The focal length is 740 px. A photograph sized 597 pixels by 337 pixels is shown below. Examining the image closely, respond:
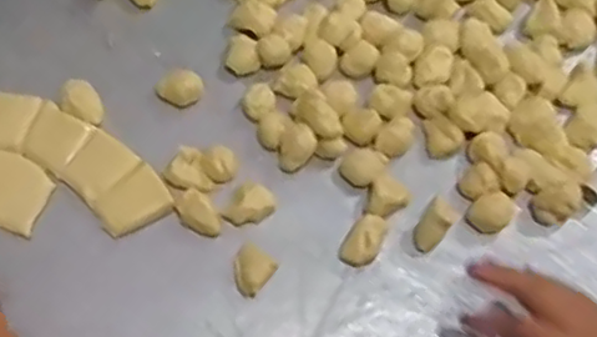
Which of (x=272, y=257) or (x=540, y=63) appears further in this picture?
(x=540, y=63)

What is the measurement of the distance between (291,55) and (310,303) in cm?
21.1

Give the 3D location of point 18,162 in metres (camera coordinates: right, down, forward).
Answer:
(-0.224, -0.004, 0.580)

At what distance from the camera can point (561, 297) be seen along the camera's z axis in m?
0.50

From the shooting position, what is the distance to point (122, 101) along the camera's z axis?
62.9cm

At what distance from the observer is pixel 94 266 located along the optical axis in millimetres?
556

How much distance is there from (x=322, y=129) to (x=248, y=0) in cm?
15.0

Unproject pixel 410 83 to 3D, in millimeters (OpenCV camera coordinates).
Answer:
(94, -71, 635)

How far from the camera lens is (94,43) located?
637mm

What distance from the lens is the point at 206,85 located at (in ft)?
2.05

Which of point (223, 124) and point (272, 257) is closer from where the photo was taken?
point (272, 257)

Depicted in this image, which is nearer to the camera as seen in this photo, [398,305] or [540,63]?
[398,305]

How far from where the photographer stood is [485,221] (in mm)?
577

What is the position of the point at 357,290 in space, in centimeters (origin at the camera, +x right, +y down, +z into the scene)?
(4.4, 9.3, 55.5)

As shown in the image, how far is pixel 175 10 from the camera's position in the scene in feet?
2.15

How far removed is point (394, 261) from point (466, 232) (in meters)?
0.06

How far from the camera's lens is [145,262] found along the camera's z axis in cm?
55.9

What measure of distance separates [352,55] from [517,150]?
0.16 metres

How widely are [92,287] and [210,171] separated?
12.7cm

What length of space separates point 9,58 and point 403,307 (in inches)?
15.51

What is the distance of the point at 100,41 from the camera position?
0.64 m
